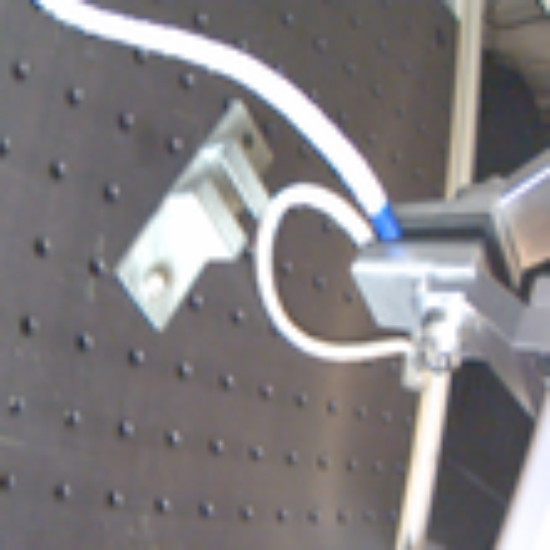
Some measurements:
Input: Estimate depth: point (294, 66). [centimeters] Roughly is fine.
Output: Around 28 centimeters
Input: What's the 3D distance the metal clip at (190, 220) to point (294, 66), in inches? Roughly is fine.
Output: Around 4 inches
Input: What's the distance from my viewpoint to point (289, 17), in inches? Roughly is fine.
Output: Around 11 inches
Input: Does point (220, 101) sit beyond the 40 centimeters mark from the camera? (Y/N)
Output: N
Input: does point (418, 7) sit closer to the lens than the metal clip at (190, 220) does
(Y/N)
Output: N
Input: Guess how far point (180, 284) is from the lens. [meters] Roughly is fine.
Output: Around 0.23 meters
